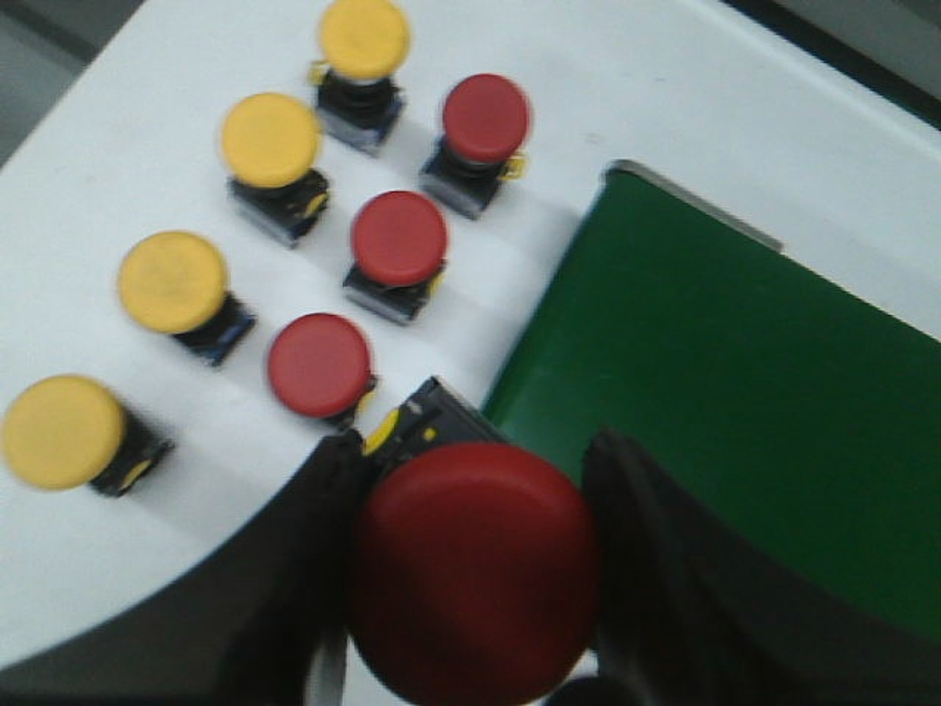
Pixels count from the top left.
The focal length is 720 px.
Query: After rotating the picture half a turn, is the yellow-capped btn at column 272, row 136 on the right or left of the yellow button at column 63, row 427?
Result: left
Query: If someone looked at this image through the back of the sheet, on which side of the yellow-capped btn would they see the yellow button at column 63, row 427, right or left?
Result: right
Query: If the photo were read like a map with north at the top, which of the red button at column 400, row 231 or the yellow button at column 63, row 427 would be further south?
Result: the yellow button
